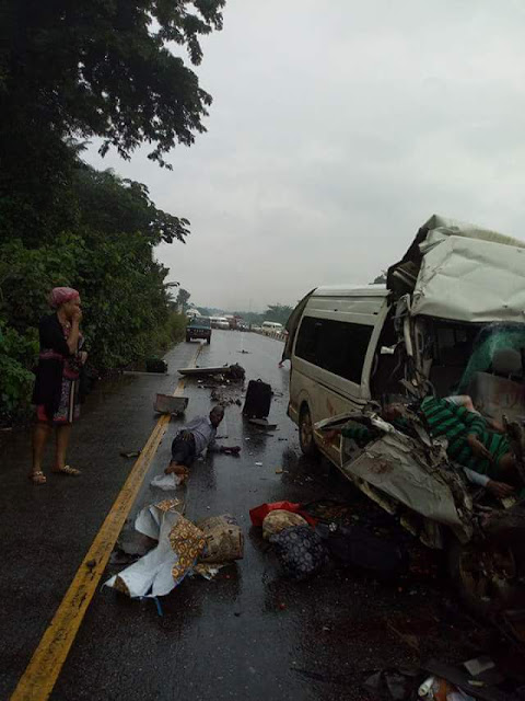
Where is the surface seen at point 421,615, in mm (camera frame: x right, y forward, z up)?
(1094, 3439, -1815)

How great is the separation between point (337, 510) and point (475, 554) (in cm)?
207

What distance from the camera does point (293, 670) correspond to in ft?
9.25

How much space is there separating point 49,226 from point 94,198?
1121 centimetres

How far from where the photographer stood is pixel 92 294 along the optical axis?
11.8 m

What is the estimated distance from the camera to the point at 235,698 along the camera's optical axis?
8.42ft

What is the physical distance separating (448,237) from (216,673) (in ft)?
12.9

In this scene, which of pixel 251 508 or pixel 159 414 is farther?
pixel 159 414

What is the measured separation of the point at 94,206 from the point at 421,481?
25580 millimetres

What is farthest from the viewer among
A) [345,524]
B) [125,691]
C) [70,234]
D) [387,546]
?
[70,234]

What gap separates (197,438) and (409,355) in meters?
3.20

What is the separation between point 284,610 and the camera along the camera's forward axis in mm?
3424

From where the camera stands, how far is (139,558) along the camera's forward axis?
3922 millimetres

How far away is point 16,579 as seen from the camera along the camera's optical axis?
352 centimetres

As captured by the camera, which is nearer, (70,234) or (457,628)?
(457,628)

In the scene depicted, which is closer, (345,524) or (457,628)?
(457,628)

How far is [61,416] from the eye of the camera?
17.8 ft

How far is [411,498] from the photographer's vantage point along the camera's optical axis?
11.2ft

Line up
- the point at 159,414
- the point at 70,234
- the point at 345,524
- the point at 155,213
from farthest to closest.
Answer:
the point at 155,213
the point at 70,234
the point at 159,414
the point at 345,524

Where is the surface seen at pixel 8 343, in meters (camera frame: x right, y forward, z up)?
(-3.68, 7.24, 0.10)

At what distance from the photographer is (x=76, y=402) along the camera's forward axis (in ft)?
18.5

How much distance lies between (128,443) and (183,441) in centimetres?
151

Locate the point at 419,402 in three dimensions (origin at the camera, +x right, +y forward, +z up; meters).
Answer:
(1.24, 3.95, -0.41)
